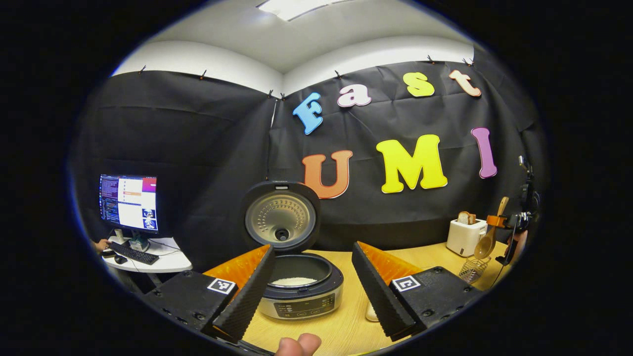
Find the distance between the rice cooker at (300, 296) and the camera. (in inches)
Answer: 7.8 in
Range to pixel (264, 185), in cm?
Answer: 34.1 cm
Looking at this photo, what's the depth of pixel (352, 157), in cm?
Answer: 78.1 cm
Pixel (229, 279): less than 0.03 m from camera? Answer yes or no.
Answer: no
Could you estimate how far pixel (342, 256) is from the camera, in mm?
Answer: 647 mm
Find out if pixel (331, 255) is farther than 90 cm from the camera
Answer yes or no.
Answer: no
